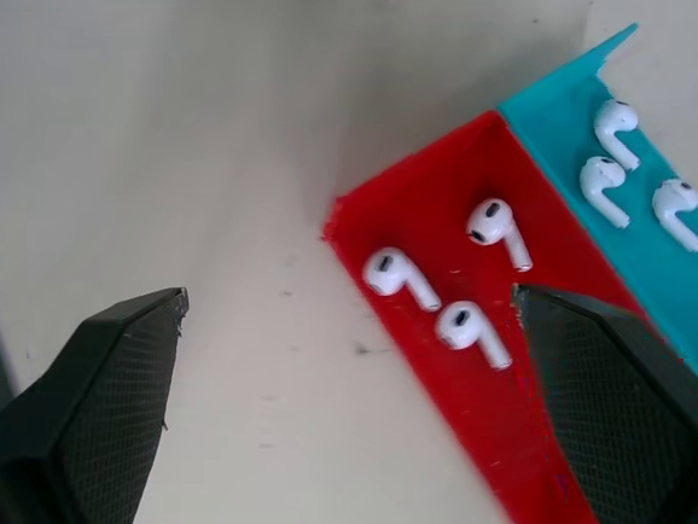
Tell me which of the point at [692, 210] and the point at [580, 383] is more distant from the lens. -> The point at [692, 210]
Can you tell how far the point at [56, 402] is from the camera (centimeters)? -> 5.9 cm
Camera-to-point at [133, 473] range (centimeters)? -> 7.3 cm
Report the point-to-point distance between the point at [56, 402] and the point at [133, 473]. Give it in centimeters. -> 2.1 cm
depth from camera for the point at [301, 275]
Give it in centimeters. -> 19.7 cm
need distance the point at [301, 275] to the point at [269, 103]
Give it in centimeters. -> 7.7 cm
